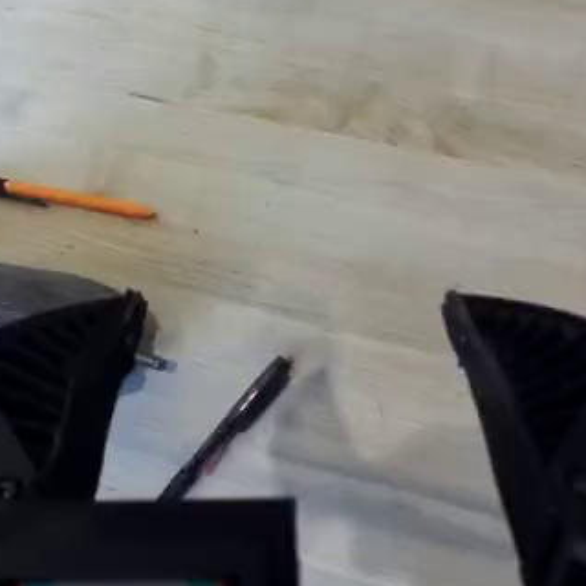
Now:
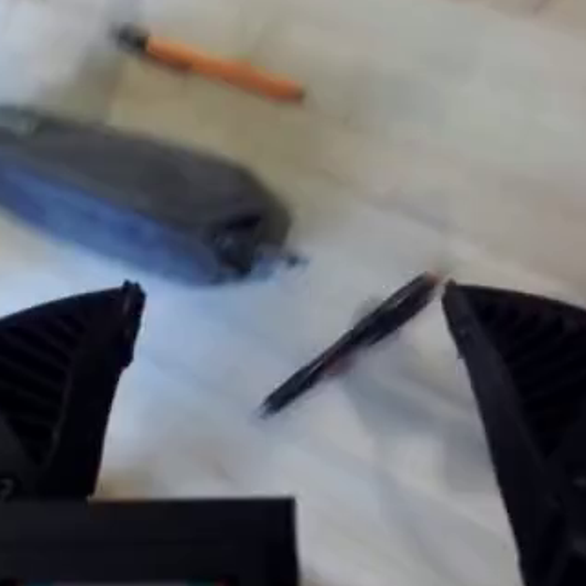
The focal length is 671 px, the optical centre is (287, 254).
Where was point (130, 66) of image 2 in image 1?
out of view
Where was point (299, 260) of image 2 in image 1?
[168, 363]
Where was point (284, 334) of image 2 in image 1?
[161, 437]
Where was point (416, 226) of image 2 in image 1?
[270, 316]
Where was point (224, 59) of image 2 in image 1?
[78, 193]
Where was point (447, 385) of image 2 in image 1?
[320, 456]
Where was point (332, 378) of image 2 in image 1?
[210, 472]
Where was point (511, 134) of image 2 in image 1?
[337, 228]
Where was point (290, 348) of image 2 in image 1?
[168, 451]
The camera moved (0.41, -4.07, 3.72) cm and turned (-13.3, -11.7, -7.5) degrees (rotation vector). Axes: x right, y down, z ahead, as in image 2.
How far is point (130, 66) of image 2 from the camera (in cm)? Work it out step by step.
In image 1: out of view, so can't triangulate
Depth: about 46.8 cm
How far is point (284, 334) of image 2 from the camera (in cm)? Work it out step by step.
In image 1: (161, 437)
Lens distortion: small
Without the rotation = (161, 437) rotated by (13.3, 11.7, 7.5) degrees = (290, 267)
Disparity in y = 267 - 334 = -67 px
Pixels from centre = 267 - 254 = 13 px
Depth = (focal length * move down - pixels from centre * move ahead) / disparity = (671 * (-4.07) - 13 * 3.72) / (-67) = (-2730.97 - 48.36) / (-67) = -2779.33 / (-67) = 41.5 cm
